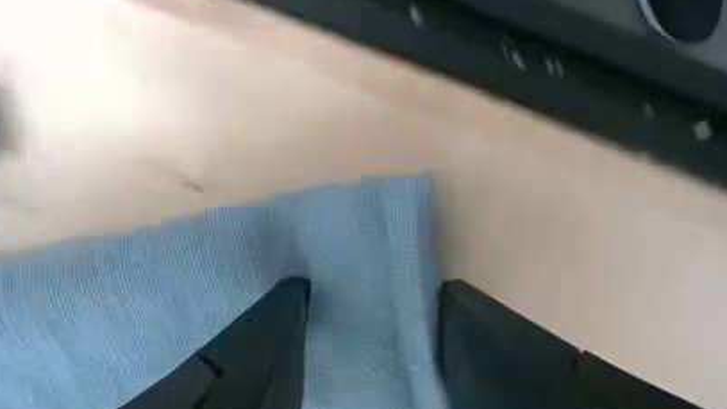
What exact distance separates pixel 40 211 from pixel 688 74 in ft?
0.425

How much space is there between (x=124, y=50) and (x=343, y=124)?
4.5cm

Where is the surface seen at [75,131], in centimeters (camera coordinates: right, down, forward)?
(-5.7, -1.4, 11.0)

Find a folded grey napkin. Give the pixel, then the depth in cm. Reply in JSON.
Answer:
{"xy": [118, 313], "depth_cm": 10.8}

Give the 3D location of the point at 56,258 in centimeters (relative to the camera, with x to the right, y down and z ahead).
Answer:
(-5.9, 1.0, 10.7)

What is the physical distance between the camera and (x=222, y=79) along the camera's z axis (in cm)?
11.1

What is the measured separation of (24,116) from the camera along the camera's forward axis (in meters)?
0.110

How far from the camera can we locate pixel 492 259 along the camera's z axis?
4.58 inches

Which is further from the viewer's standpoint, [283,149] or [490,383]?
[283,149]

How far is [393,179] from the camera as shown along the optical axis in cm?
10.7

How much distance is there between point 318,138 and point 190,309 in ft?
0.135

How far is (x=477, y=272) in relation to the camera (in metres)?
0.116

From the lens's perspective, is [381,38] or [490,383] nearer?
[490,383]

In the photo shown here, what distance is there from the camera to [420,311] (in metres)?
0.110

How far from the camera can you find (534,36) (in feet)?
0.371

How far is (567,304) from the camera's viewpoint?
0.118m

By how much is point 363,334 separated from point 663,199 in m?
0.064
